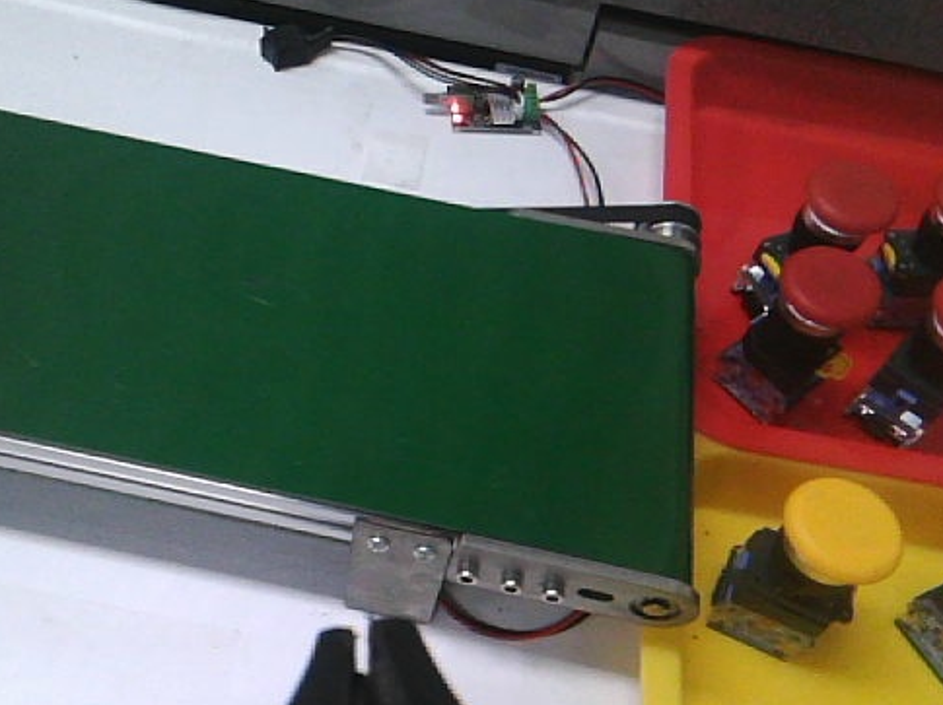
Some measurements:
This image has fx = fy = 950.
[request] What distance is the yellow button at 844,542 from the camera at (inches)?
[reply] 12.1 in.
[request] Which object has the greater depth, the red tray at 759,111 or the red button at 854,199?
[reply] The red tray.
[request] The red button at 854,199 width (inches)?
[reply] 1.4 in.
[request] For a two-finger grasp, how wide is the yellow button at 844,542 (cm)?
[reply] 3.6 cm.
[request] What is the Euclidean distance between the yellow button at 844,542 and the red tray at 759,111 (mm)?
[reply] 307 mm.
